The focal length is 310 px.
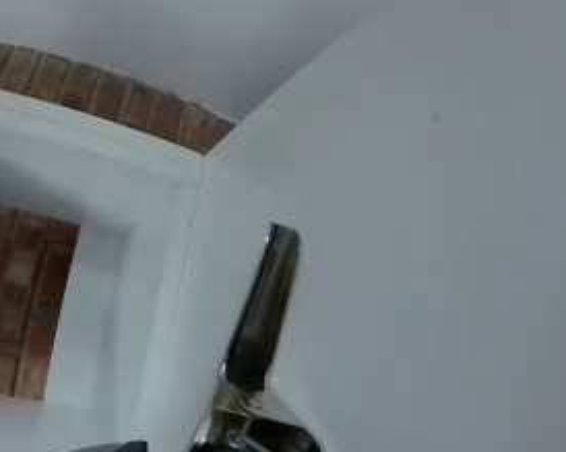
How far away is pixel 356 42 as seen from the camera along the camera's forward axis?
0.481 feet

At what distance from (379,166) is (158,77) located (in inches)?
22.97

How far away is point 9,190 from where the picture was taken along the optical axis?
0.845 ft

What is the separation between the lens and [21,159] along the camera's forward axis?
7.95 inches

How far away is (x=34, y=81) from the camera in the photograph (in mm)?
434

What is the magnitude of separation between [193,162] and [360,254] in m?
0.18

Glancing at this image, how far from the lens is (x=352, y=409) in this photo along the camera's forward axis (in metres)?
0.09

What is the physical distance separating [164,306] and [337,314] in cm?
14.5

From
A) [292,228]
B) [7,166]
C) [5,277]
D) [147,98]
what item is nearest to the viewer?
[292,228]

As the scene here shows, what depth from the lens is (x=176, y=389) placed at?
171 millimetres

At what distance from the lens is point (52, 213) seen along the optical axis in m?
0.33

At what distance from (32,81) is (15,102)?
409 mm

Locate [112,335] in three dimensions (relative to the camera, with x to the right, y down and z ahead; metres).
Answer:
(-0.198, 0.129, 0.316)

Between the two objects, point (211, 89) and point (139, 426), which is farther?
point (211, 89)

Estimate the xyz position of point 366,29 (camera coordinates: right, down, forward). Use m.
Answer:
(0.042, -0.089, 0.143)

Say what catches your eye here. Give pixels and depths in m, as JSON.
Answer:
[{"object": "bar", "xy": [261, 308], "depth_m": 0.127}]

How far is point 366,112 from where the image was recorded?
0.13 m

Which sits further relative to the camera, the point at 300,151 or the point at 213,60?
the point at 213,60
